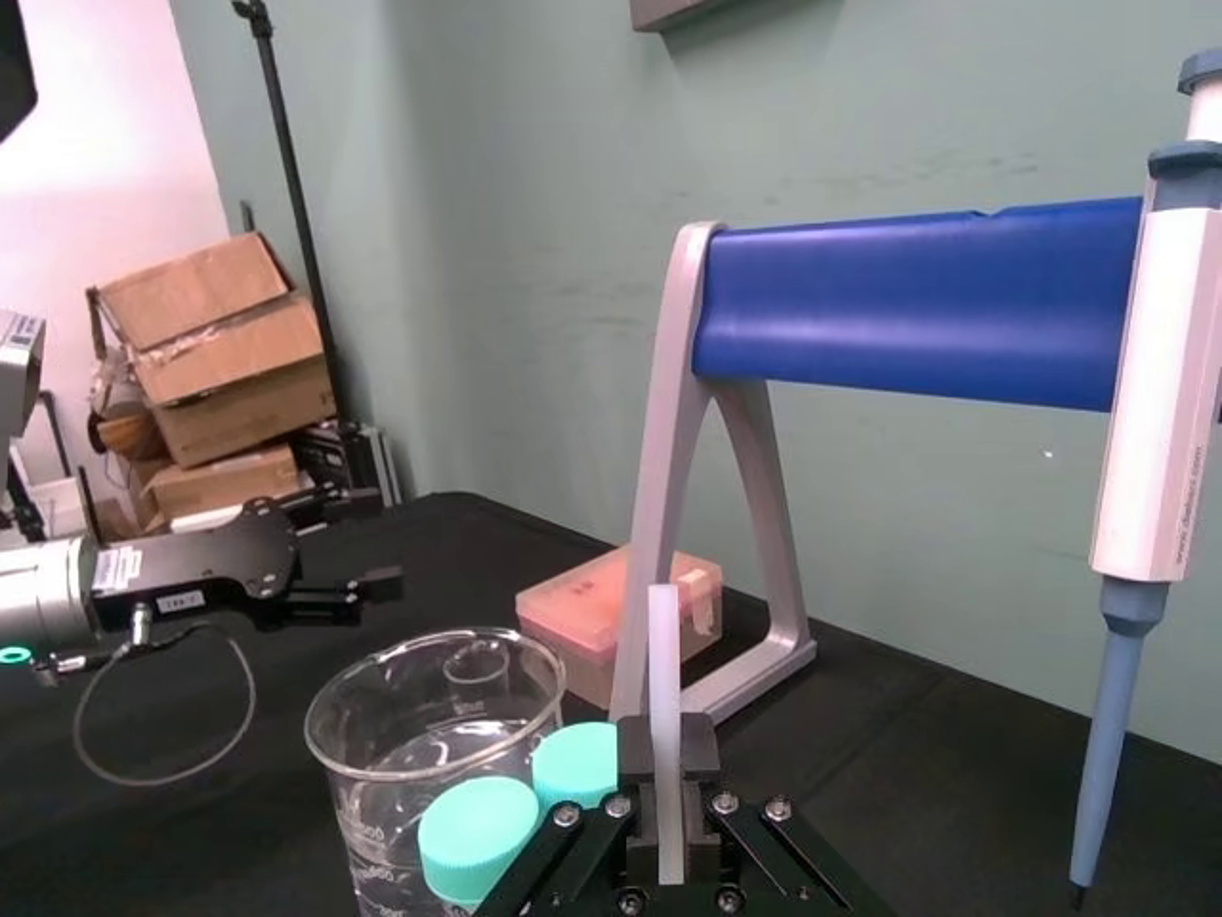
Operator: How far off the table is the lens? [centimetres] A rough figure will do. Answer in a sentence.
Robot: The camera is at 28 cm.
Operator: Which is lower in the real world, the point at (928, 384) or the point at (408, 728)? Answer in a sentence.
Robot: The point at (408, 728) is lower.
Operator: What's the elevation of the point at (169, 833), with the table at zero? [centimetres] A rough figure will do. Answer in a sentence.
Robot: Its height is 0 cm.
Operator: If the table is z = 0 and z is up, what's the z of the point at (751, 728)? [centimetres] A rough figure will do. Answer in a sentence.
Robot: Its height is 0 cm.
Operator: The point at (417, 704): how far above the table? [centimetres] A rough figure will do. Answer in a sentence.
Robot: Its height is 9 cm.
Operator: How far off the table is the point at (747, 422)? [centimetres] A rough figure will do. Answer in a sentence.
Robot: It's 17 cm up.
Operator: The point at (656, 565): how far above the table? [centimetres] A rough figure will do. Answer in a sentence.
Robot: It's 12 cm up.
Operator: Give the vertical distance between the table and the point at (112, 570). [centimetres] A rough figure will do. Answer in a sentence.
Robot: Its height is 14 cm.
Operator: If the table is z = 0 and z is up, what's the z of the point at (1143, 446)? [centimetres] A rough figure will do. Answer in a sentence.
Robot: Its height is 21 cm.
